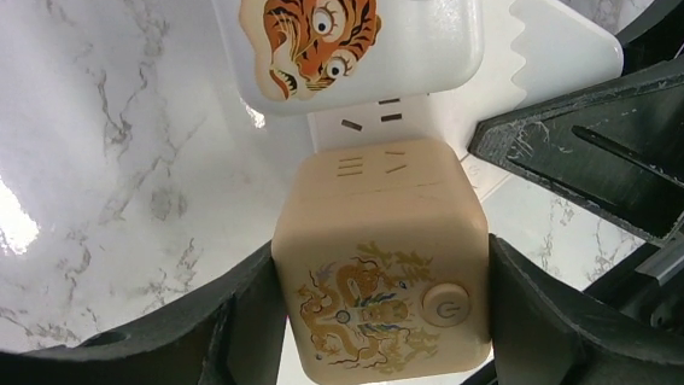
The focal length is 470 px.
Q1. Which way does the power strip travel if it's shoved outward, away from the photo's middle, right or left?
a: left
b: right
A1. b

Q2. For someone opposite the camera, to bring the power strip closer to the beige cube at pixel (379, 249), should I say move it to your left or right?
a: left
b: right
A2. b

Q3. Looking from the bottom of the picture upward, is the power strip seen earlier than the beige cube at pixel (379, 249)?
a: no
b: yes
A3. a

